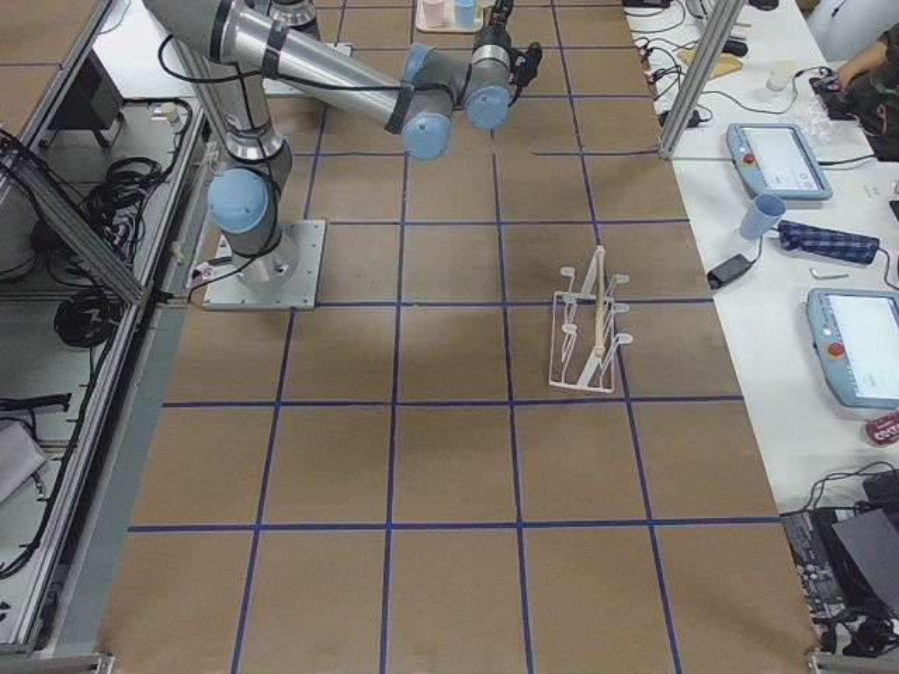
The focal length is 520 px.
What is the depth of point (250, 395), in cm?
107.3
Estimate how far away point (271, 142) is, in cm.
107.0
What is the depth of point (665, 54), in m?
1.758
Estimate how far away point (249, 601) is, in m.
0.885
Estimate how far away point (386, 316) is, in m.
1.163
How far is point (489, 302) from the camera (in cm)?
118.4
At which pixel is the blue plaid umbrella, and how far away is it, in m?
(844, 247), 1.308 m
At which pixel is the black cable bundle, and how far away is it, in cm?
(114, 205), 217.1 cm
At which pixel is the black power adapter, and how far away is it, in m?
(735, 267), 1.293 m
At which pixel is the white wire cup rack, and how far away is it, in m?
(582, 320), 1.152 m
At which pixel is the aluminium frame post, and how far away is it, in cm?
(721, 30), 110.1 cm
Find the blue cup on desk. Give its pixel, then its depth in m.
(764, 211), 1.307 m
